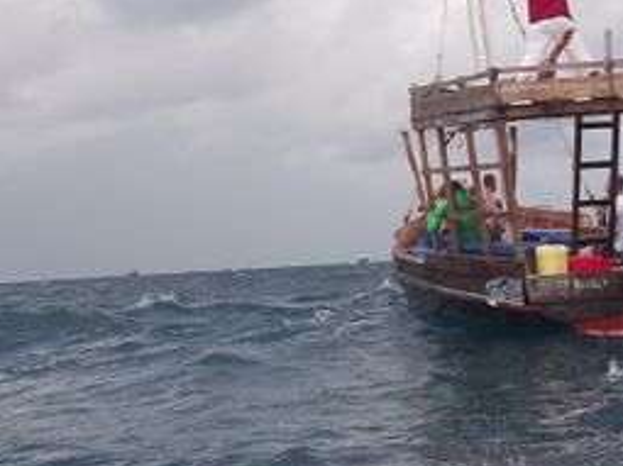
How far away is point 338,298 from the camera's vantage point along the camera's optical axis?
3809cm

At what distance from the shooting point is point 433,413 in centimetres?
1226

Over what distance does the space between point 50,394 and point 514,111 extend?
7217mm

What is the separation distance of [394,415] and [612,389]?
2247 mm

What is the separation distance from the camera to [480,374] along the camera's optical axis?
14779 millimetres

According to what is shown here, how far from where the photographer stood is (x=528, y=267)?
644 inches

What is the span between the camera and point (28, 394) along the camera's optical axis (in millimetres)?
17537

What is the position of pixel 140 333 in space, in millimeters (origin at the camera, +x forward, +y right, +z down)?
(27376, -3597, 2127)

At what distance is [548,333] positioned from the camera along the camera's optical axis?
55.2 ft

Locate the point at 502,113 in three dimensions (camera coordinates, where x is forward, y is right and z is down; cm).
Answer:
(1550, 238, -149)

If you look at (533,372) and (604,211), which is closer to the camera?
(533,372)

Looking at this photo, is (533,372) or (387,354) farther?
(387,354)

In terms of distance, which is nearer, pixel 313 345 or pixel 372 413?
pixel 372 413

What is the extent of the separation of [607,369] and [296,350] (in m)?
7.56

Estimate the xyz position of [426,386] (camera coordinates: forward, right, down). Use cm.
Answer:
(1433, 132, 175)

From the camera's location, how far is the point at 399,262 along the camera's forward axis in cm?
2278

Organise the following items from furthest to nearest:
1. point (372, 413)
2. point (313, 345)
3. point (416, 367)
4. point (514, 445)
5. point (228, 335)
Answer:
point (228, 335) → point (313, 345) → point (416, 367) → point (372, 413) → point (514, 445)

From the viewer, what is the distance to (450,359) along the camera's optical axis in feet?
54.0

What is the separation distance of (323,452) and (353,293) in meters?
30.5

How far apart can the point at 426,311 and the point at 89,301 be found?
29433 millimetres

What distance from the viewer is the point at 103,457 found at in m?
11.5

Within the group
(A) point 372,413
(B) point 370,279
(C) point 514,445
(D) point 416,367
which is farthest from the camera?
(B) point 370,279

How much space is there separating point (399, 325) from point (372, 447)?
12.1m
